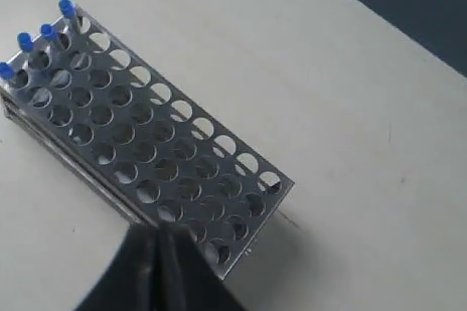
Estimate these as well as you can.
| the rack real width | 0.12m. |
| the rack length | 0.26m. |
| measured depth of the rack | 0.45m. |
